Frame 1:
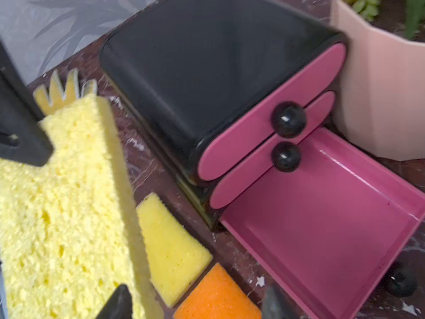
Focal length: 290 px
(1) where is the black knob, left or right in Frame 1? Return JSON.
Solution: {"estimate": "right"}
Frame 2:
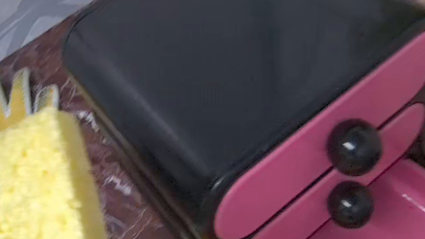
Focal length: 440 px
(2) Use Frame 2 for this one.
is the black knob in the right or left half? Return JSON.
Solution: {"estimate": "right"}
